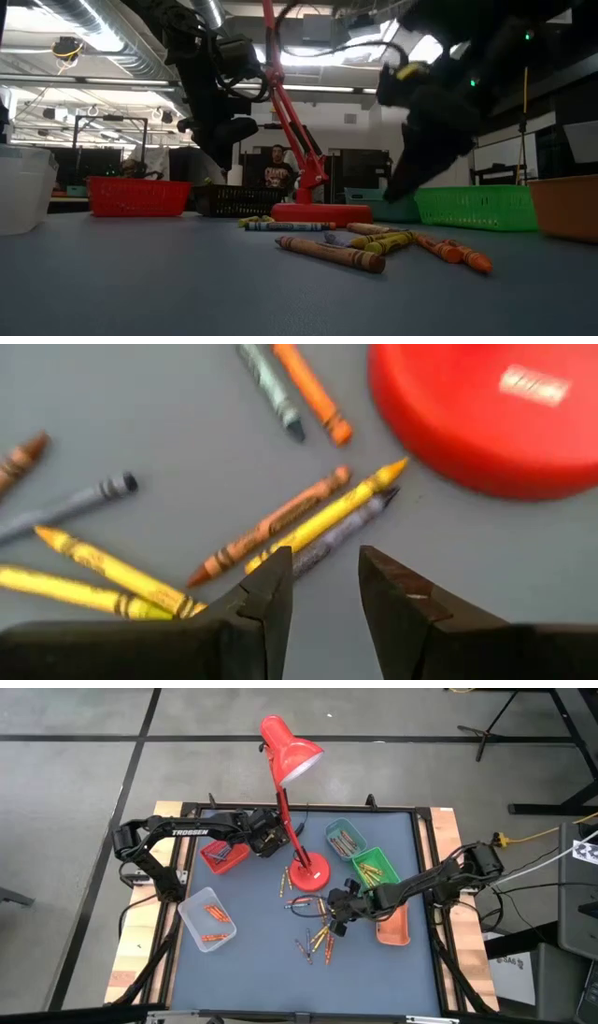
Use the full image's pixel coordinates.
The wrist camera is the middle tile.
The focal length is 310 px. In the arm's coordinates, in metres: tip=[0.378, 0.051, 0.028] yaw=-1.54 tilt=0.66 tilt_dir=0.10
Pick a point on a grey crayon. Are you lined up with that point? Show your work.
Grey crayon: at (338, 534)
Spot straight below the gripper: (326, 571)
Offset right in the picture: about 0.006 m
Offset up in the picture: about 0.017 m
Picture right, in the arm's axes = (cos(yaw), sin(yaw)) = (cos(-1.54), sin(-1.54)) = (0.031, -1.000)
Picture up, in the arm's axes = (-sin(yaw), cos(yaw)) = (1.000, 0.031)
Move = offset right * picture right + offset up * picture up = 0.006 * (0.031, -1.000) + 0.017 * (1.000, 0.031) = (0.017, -0.005) m
Target = tip + move = (0.378, 0.051) + (0.017, -0.005) = (0.395, 0.046) m
Length of the move = sqrt(0.017^2 + (-0.005)^2) = 0.018 m
Lined up (within 0.02 m)? 0.018 < 0.02, so yes
